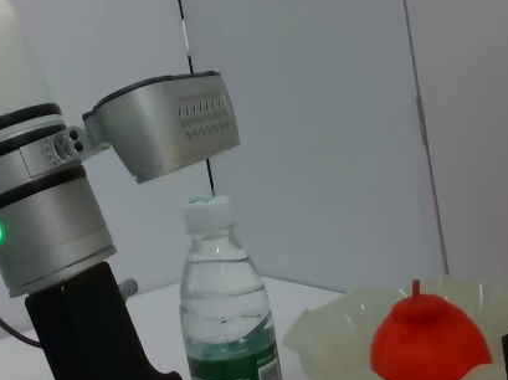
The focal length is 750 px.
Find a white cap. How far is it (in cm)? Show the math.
Pixel: (208, 215)
Opposite edges: (184, 218), (231, 211)
Size in the image = √((231 − 184)² + (218 − 211)²) = 48 px
Physical size ≈ 3.0 cm
Depth = focal length × physical size / size in the image = 750 × 3.0 / 48 = 46.9 cm
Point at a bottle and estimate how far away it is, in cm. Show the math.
Pixel: (225, 309)
Opposite edges: (181, 326), (269, 311)
Size in the image = √((269 − 181)² + (326 − 311)²) = 89 px
Physical size ≈ 5.8 cm
Depth = focal length × physical size / size in the image = 750 × 5.8 / 89 = 48.9 cm
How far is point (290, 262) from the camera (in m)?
0.936
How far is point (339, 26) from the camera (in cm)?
77.6
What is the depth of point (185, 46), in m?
1.041
